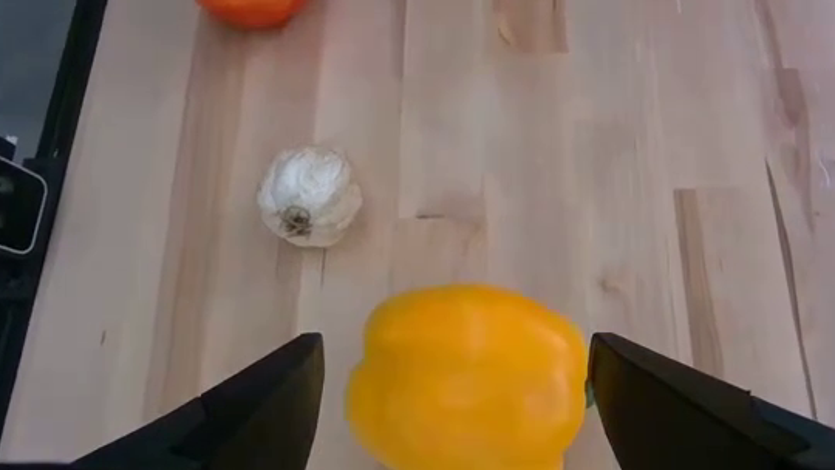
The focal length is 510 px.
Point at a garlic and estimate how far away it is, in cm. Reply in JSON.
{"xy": [308, 192], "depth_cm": 21.0}
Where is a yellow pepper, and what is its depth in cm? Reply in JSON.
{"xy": [466, 401], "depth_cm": 15.5}
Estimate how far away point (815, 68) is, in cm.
24.6
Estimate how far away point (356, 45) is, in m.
0.279
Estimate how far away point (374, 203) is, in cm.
25.1
